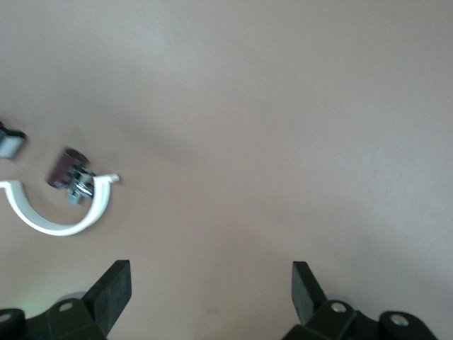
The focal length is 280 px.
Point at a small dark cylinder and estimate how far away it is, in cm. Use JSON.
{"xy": [67, 169], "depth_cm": 41.5}
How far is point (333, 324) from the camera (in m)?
0.095
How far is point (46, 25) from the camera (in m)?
0.406
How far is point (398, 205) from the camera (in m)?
0.406
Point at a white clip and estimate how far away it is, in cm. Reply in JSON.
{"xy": [59, 229], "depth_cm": 44.1}
